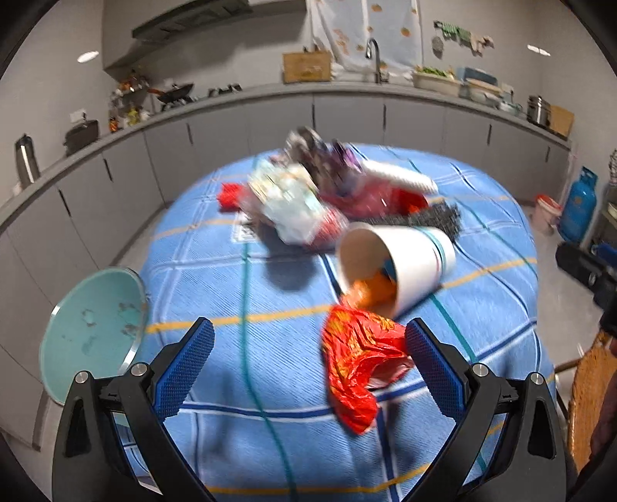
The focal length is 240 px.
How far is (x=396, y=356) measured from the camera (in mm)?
115

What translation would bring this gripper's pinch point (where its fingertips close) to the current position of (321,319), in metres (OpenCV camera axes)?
(0.010, 0.014, 0.043)

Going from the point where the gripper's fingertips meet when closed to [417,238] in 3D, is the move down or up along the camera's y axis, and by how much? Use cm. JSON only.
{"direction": "up", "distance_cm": 4.6}

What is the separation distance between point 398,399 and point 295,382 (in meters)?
0.067

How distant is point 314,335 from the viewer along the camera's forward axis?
163 millimetres

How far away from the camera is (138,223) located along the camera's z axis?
1362 millimetres

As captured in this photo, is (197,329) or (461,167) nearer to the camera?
(197,329)

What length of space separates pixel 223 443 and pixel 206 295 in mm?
124

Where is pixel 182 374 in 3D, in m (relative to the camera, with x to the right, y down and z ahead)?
(-0.051, 0.048, 0.077)

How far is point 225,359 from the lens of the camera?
150 millimetres

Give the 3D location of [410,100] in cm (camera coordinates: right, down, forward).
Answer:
(61.9, -93.4, 113.0)

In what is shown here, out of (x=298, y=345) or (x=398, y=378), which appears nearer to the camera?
(x=398, y=378)

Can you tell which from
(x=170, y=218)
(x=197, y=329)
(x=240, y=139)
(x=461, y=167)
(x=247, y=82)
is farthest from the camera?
(x=247, y=82)

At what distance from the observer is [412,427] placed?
0.105 m

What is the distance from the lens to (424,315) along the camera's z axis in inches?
6.63

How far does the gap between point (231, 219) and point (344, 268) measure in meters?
0.176

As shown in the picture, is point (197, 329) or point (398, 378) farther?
point (398, 378)

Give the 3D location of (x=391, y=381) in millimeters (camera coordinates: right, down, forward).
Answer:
(51, 79, 126)

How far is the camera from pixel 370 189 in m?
0.231

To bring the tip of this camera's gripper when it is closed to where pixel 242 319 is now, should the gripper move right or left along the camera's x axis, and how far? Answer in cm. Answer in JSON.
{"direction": "left", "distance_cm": 5.1}

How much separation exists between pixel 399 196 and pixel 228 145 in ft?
4.744

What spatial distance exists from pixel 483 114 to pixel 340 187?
1.695 m

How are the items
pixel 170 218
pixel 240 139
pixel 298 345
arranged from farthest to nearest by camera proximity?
pixel 240 139 → pixel 170 218 → pixel 298 345

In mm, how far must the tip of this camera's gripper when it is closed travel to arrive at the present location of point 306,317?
48

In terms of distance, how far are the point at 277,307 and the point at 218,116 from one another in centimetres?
149.9

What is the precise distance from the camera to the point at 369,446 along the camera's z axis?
0.338 ft

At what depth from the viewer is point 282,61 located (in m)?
1.417
